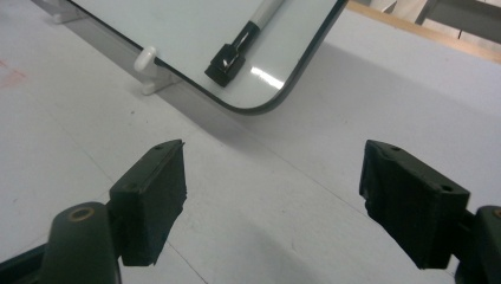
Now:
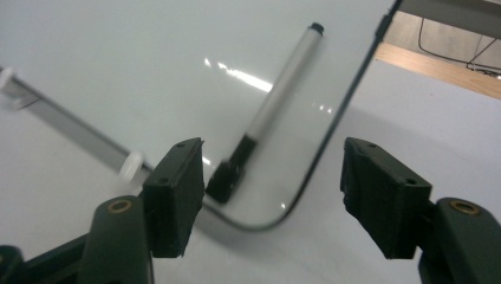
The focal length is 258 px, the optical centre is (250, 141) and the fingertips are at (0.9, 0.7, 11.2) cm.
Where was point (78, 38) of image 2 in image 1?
out of view
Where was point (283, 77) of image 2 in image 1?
out of view
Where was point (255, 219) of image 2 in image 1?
[249, 102]
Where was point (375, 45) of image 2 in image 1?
out of view
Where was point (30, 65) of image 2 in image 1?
out of view
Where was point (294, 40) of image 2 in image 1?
out of view
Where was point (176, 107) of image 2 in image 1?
[190, 9]
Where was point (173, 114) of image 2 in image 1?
[187, 15]
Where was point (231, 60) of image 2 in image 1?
out of view
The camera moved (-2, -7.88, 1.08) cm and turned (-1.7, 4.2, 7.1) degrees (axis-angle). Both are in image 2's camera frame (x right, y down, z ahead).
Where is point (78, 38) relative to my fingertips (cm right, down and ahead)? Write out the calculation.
In image 1: out of view, so can't triangulate
Estimated depth ≈ 21.4 cm
Right of the camera ≈ -14.4 cm
Down from the camera ≈ -8.7 cm
Offset = (right, down, depth) − fingertips = (-14.4, -8.7, 21.4) − (0.9, 0.7, 11.2) = (-15.3, -9.4, 10.2) cm
Between the fingers? no
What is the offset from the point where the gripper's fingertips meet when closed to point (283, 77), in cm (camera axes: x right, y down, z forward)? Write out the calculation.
In image 1: out of view, so can't triangulate
Estimated depth ≈ 15.4 cm
Right of the camera = (x − centre x) × depth / focal length = (283 − 250) × 15.4 / 258 = 2.0 cm
Down from the camera = (y − centre y) × depth / focal length = (77 − 141) × 15.4 / 258 = -3.8 cm
Offset = (right, down, depth) − fingertips = (2.0, -3.8, 15.4) − (0.9, 0.7, 11.2) = (1.1, -4.5, 4.2) cm
Between the fingers? no
